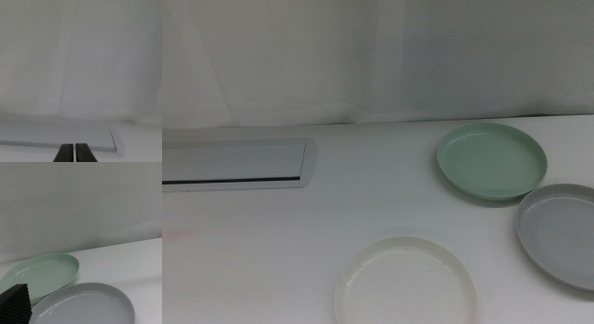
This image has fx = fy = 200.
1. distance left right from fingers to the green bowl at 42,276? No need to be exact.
left: 16 cm
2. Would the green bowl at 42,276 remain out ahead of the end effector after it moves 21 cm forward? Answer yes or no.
yes
